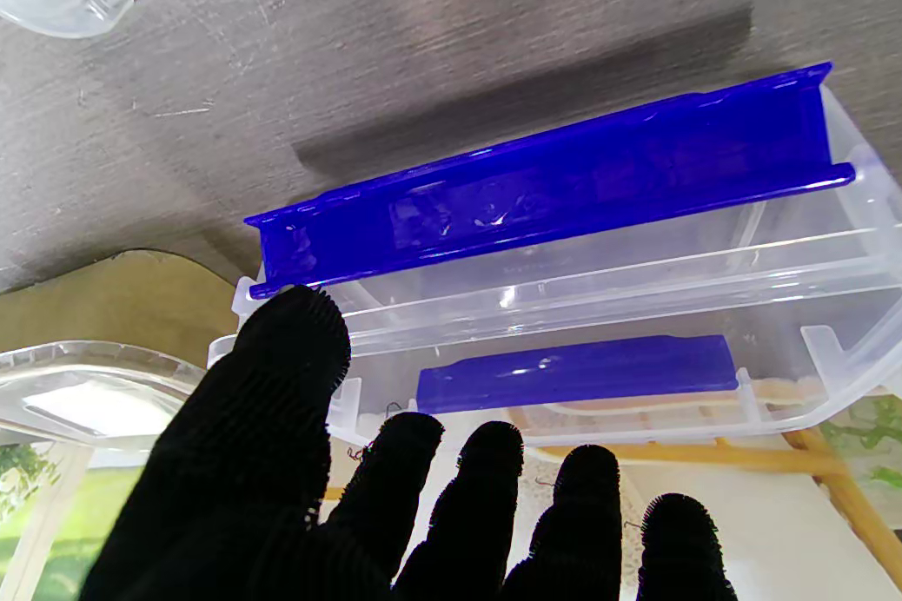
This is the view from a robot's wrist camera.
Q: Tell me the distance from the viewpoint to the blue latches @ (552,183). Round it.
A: 11 centimeters
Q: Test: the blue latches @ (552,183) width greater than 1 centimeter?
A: yes
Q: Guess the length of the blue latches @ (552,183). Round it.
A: 14 centimeters
